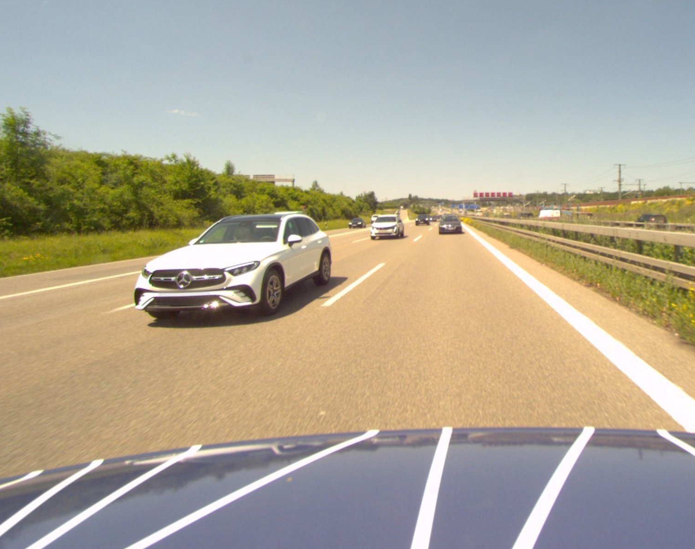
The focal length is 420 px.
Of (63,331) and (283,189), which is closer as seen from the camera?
(63,331)

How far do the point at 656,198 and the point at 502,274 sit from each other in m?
64.4

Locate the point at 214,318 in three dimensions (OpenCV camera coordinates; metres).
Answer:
(-2.08, 0.69, 8.04)

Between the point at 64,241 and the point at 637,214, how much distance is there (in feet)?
194

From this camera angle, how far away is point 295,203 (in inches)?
2530

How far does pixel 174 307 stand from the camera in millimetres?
6894

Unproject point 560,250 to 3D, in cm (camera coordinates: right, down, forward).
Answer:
(604, -60, 1078)

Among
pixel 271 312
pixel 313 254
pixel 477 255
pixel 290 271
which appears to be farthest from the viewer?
pixel 477 255

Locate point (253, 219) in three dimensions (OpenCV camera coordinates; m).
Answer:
(-9.28, -6.08, 48.31)

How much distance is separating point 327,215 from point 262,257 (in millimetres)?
69845

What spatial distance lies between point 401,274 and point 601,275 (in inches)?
219

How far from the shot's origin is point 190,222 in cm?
3793

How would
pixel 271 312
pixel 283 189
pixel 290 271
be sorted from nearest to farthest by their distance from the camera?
pixel 271 312 → pixel 290 271 → pixel 283 189

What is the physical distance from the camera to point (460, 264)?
13.0m

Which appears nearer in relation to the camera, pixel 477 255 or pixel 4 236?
pixel 477 255

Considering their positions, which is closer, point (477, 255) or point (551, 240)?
point (551, 240)

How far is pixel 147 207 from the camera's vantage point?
3227 cm

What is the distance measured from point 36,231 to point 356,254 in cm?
1839

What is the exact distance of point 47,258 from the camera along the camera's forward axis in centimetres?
2173

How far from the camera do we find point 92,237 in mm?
27565

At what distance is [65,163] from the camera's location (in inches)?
1204

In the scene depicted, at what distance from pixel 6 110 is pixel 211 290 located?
27.2 metres

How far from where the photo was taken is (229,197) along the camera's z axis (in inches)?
1820
